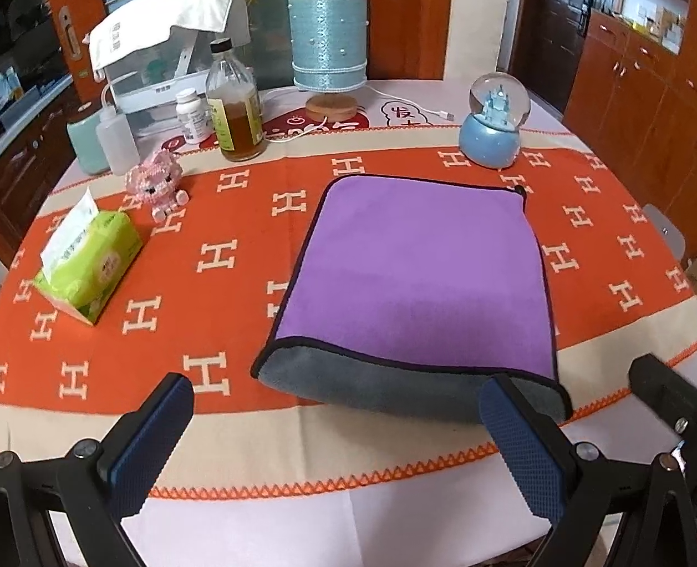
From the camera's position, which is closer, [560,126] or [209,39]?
[209,39]

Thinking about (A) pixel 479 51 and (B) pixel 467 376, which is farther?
(A) pixel 479 51

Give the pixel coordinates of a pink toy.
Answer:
(157, 182)

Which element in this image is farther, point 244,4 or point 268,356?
point 244,4

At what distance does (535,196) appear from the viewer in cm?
46.3

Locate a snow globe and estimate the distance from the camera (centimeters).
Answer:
(493,125), 44.3 centimeters

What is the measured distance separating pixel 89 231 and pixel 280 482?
351 mm

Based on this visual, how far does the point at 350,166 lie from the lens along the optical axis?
0.492 meters

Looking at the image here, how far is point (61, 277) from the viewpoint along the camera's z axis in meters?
0.286

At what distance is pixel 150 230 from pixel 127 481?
434mm

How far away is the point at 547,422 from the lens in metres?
0.080

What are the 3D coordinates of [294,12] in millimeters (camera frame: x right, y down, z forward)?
(-82, -437, 418)

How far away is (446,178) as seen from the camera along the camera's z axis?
18.79 inches

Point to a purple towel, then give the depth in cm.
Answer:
(418, 270), 36.9 cm

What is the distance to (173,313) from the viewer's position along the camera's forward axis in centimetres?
33.9

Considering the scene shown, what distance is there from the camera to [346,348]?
31.6 cm

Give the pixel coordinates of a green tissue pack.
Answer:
[85, 264]

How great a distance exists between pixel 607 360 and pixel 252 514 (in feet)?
1.306

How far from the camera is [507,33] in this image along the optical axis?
2.290m

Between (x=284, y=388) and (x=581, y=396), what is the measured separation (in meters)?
0.300

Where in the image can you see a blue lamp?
(330, 48)

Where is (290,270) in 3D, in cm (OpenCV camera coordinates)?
(-6.4, -1.4, 37.4)
